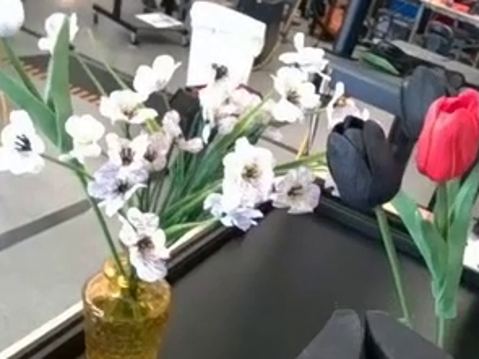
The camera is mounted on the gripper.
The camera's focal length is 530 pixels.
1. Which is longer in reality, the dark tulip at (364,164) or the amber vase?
the amber vase
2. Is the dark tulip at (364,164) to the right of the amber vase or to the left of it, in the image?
right
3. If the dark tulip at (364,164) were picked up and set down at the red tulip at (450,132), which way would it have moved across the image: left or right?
right
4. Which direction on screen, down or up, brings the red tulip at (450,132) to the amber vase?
down
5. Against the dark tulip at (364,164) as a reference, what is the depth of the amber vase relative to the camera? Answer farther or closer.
farther
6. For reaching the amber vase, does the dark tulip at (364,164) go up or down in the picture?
down
